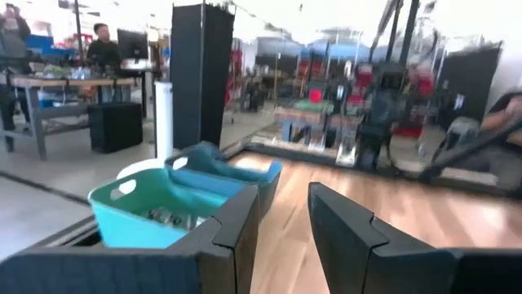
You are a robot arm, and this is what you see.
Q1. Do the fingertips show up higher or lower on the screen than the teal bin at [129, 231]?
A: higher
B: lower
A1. A: higher

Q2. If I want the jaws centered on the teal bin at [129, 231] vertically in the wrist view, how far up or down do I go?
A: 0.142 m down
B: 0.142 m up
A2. A: 0.142 m down

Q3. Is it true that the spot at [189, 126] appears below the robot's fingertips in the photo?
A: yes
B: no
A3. B: no

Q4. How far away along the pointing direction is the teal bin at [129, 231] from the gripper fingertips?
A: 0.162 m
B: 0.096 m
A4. A: 0.162 m

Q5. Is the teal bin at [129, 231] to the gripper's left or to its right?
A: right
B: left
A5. B: left

